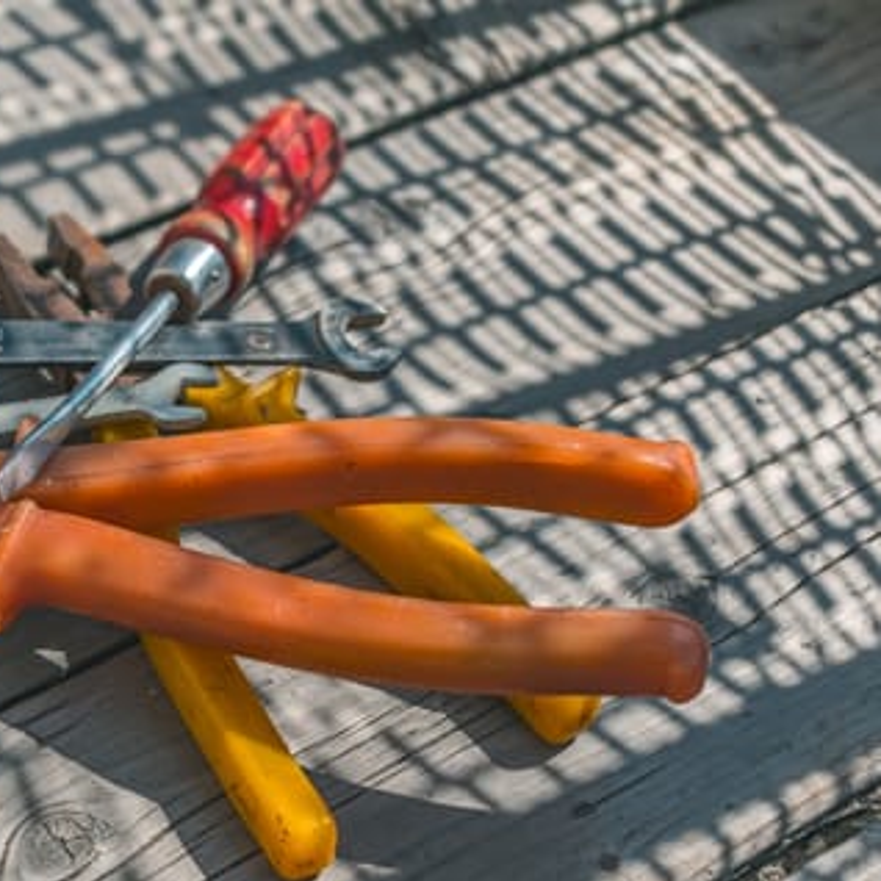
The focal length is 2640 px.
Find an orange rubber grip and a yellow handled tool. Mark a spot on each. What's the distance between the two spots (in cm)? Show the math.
Orange rubber grip: at (322, 613), depth ~ 45.2 cm
Yellow handled tool: at (187, 666), depth ~ 47.2 cm
Difference in the image plane ~ 2.5 cm
Depth difference = 47.2 - 45.2 = 2.0 cm
Straight-line distance = sqrt(difference in the image plane**2 + depth difference**2) = sqrt(2.5**2 + 2.0**2) = 3.2 cm
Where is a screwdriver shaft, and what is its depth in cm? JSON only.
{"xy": [81, 400], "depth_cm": 49.0}
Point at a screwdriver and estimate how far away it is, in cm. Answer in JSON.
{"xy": [206, 256], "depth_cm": 52.4}
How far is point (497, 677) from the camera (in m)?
0.447
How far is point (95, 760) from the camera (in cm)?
48.0
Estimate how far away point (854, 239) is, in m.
0.589
